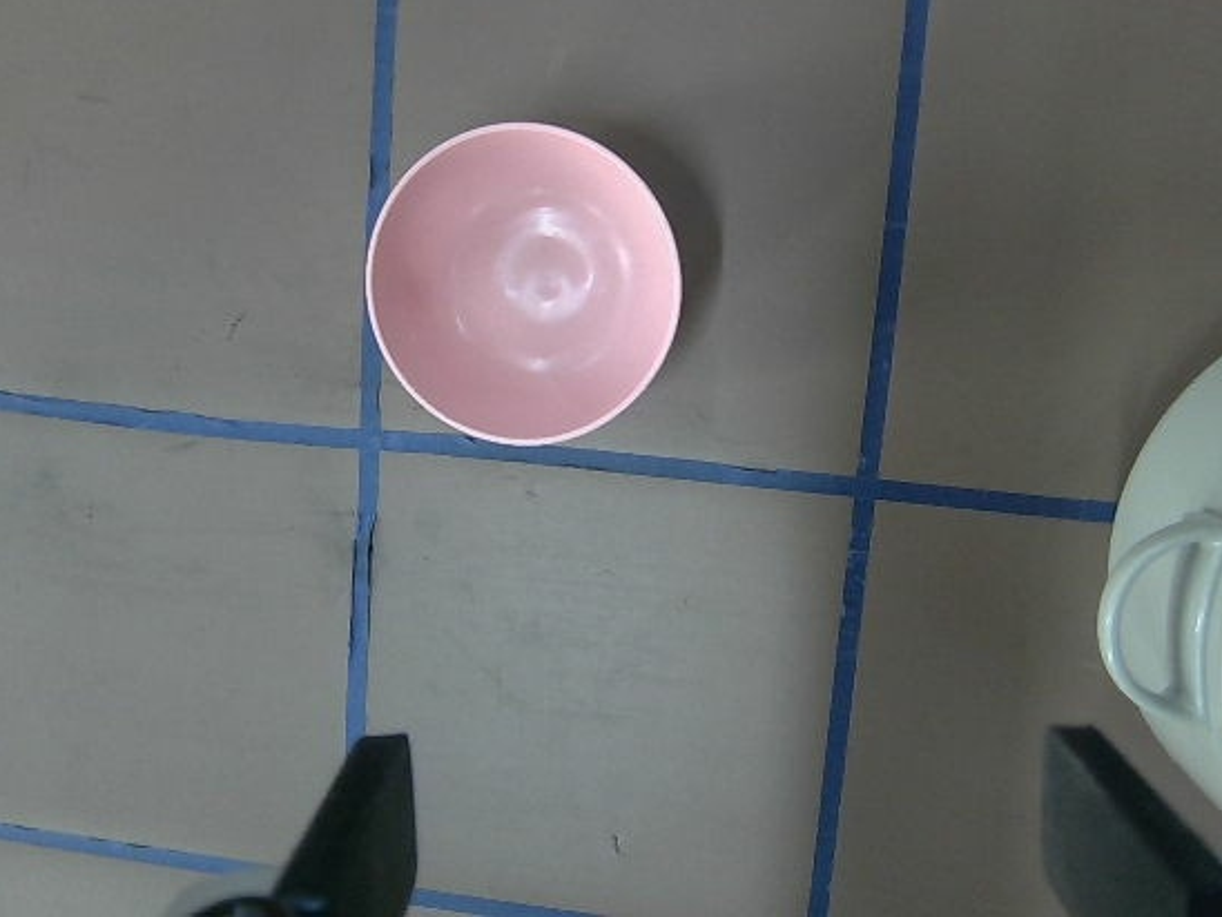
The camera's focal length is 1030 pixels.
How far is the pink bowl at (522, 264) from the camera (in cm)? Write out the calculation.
Real span ≈ 13.3 cm
Edge pixels: (522, 123), (522, 442)
Apparent span = 442 − 123 = 319 px
Distance from the camera = focal length × real span ÷ apparent span = 1030 × 13.3 ÷ 319 = 42.9 cm
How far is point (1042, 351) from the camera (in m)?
0.462
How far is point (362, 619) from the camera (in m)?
0.516
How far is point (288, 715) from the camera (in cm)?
52.7
